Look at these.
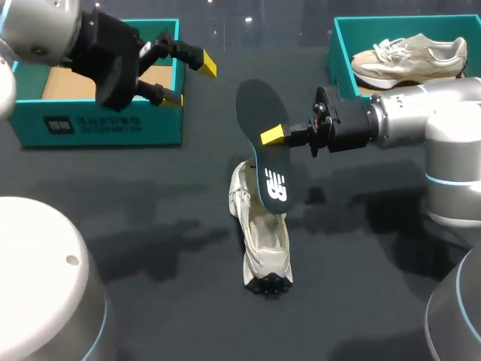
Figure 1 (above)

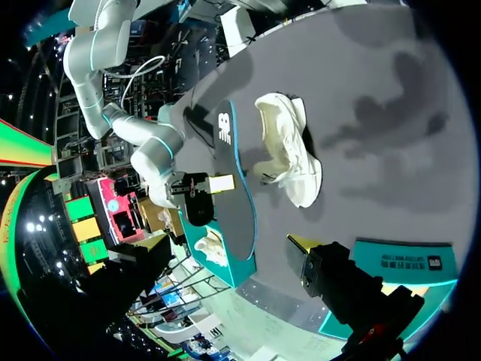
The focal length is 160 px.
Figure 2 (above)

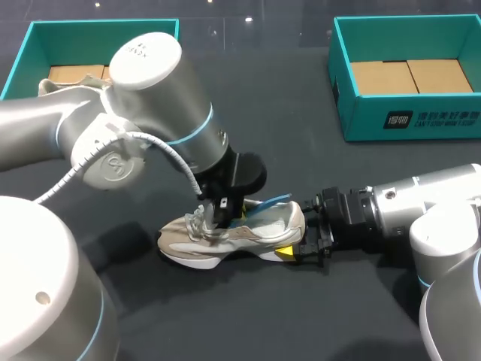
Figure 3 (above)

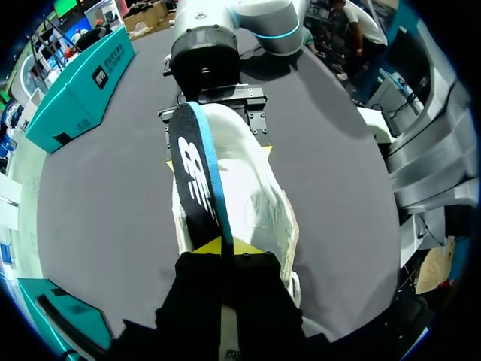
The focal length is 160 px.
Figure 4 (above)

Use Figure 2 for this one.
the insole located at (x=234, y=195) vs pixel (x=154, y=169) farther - pixel (x=154, y=169)
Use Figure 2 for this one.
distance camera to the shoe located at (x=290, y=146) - 12.0 inches
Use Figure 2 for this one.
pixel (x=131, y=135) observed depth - 17.2 inches
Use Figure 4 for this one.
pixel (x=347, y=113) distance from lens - 10.4 inches
